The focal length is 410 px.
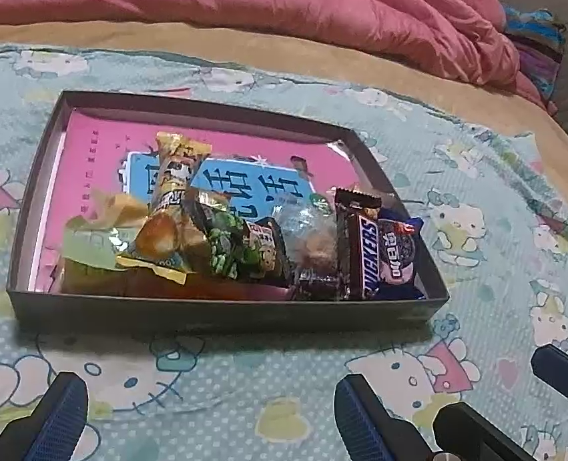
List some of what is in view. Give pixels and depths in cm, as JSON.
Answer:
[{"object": "shallow dark tray", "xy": [223, 312], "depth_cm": 23.0}, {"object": "blue cookie pack", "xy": [396, 257], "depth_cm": 30.6}, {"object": "green pack", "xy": [229, 249], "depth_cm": 22.9}]

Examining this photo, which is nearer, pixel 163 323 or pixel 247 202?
pixel 163 323

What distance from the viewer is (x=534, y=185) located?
58.1 centimetres

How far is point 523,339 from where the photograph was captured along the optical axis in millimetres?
346

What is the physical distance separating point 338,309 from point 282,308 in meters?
0.04

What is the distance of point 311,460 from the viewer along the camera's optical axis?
21.2cm

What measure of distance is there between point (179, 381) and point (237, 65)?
43.9 centimetres

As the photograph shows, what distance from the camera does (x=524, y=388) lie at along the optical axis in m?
0.30

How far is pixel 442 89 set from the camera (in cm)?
85.2

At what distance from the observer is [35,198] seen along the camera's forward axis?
244 millimetres

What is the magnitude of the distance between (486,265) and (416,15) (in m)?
0.80

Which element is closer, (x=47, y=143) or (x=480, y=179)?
(x=47, y=143)

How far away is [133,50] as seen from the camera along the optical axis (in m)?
0.48

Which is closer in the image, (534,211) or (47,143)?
(47,143)

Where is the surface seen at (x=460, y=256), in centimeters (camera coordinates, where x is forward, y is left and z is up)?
(40.3, -18.6, -2.3)

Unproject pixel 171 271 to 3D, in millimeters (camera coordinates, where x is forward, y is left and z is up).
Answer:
(218, 61, -22)

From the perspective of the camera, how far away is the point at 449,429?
12.7 cm

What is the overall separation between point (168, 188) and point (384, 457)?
0.20m
